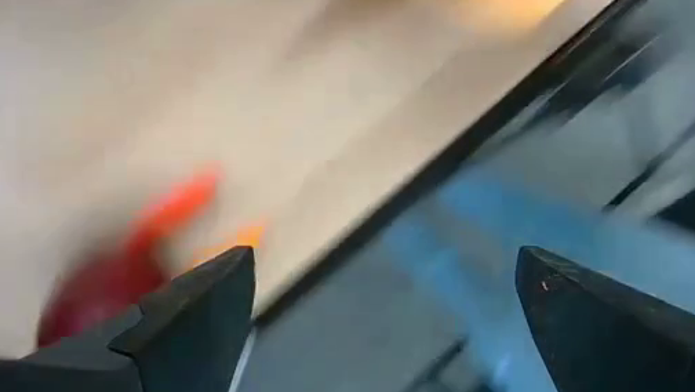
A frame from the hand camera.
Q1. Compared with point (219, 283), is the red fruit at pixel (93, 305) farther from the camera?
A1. Yes.

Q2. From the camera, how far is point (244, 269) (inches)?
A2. 3.9

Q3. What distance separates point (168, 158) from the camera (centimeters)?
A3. 24.1

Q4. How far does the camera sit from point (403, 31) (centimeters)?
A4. 26.4

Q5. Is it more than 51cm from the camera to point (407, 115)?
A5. No.

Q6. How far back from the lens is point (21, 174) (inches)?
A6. 8.5

